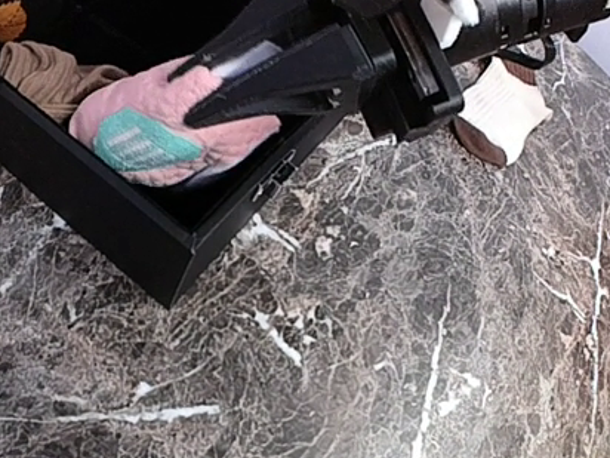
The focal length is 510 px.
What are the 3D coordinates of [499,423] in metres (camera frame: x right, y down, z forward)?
(0.137, 0.129, 0.315)

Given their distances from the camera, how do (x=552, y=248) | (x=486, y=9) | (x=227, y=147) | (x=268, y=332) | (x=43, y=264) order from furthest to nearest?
(x=552, y=248), (x=268, y=332), (x=43, y=264), (x=227, y=147), (x=486, y=9)

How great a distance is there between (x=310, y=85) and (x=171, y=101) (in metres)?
0.059

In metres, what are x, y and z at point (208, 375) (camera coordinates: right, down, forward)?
(-0.051, 0.078, 0.259)

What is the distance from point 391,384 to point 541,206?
0.246 meters

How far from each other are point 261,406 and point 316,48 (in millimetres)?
184

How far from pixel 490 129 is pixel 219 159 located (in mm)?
309

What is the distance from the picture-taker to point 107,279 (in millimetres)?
262

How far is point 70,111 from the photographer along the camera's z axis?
0.244 metres

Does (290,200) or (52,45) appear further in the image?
(290,200)

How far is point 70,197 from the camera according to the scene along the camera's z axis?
0.240 meters

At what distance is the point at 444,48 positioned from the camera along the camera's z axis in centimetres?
19.3

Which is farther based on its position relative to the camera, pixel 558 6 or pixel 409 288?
pixel 409 288

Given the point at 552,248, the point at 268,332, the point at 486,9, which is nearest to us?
the point at 486,9

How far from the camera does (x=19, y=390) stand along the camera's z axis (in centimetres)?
21.7

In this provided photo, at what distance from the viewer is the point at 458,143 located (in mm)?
430

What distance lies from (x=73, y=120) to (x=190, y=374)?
0.477 feet

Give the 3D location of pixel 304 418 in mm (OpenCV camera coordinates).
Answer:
(1, 104, 268)

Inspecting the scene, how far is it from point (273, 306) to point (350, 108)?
4.90 inches

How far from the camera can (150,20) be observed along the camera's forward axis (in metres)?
0.312

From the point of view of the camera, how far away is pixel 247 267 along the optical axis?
0.298 m

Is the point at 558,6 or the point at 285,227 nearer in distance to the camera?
the point at 558,6

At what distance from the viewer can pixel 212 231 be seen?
21.6 cm
